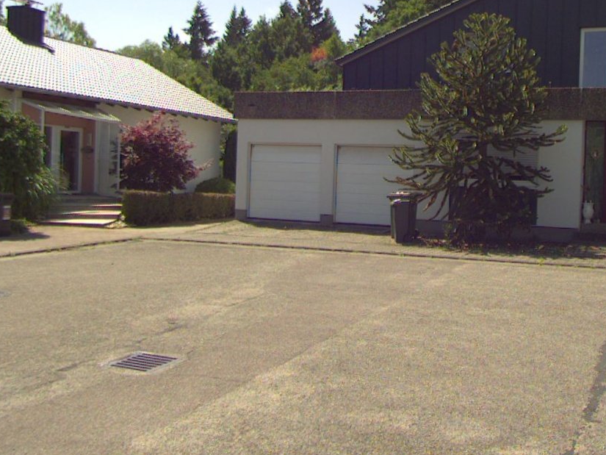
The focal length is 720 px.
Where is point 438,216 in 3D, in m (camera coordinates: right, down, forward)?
(3.54, -0.27, 18.66)

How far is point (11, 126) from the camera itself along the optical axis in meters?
16.3

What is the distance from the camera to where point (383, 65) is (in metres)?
20.7

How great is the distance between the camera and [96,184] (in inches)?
957

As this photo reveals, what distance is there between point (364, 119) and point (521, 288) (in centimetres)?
1051

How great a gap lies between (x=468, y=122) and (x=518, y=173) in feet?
5.77

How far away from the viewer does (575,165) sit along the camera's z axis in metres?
17.1

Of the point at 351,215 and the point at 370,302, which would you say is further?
the point at 351,215

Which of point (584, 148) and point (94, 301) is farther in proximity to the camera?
point (584, 148)

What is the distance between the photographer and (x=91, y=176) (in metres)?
24.1

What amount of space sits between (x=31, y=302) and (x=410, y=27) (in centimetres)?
1502

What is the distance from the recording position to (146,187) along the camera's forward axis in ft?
67.3

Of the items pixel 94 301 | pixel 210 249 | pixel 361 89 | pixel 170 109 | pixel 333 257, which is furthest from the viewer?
pixel 170 109

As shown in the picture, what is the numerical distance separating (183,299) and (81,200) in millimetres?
13645

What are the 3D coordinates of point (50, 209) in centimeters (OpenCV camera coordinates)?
(-673, -50, 1985)

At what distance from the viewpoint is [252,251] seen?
13.0 metres

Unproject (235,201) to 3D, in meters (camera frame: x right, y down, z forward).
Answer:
(-1.94, -0.74, 21.26)

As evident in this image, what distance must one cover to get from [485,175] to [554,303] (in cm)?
857

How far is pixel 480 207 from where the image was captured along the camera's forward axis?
16.3m

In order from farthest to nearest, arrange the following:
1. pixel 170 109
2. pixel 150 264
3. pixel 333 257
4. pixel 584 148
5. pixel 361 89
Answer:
1. pixel 170 109
2. pixel 361 89
3. pixel 584 148
4. pixel 333 257
5. pixel 150 264

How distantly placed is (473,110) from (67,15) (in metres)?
48.6

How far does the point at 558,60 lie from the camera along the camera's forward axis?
60.8 ft

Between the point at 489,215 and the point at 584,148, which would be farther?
the point at 584,148
